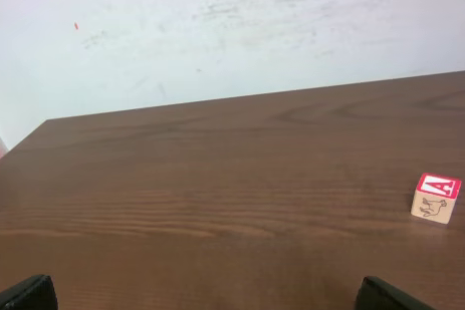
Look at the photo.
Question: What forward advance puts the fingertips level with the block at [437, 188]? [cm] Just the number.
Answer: 18.2

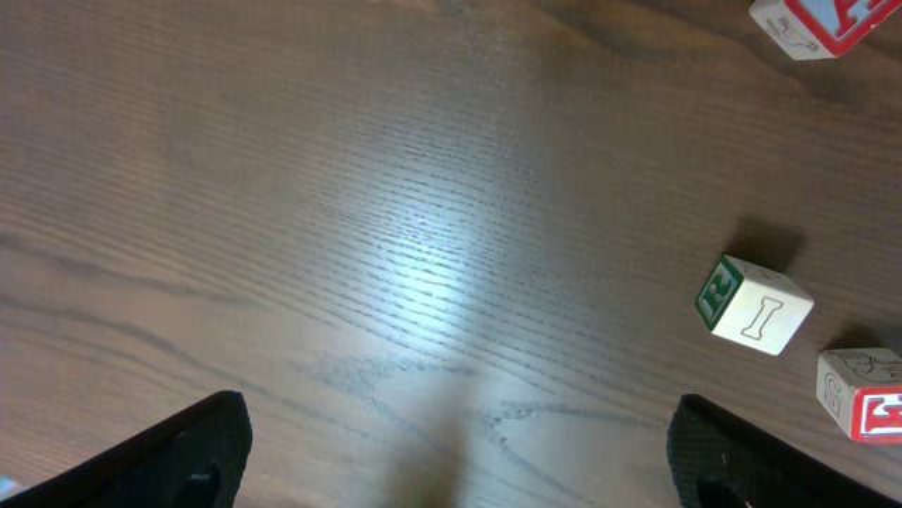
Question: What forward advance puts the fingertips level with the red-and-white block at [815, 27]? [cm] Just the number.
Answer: 10.5

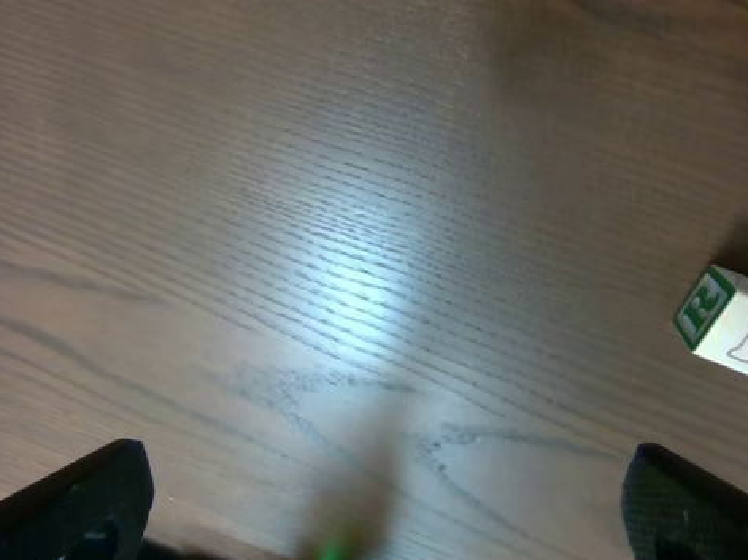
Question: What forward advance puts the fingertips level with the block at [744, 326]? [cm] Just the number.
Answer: 9.3

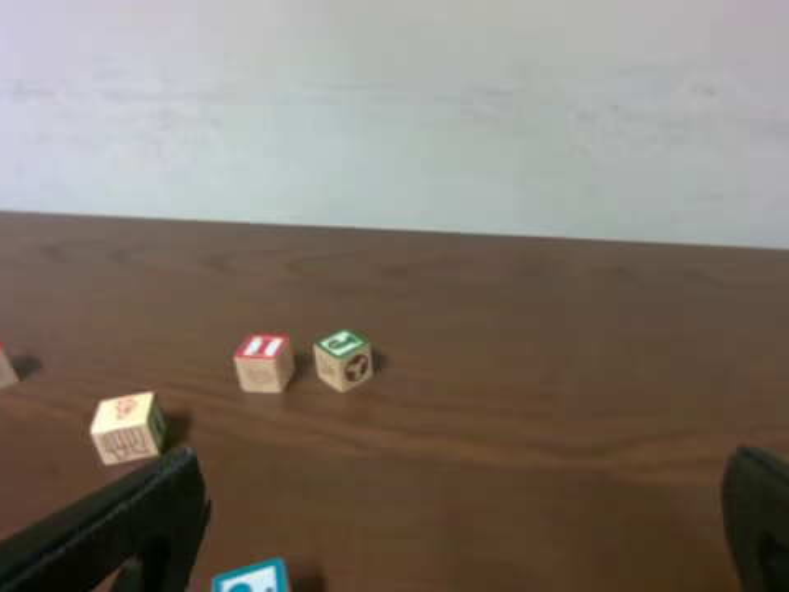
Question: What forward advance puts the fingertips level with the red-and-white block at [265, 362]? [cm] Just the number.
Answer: 24.2

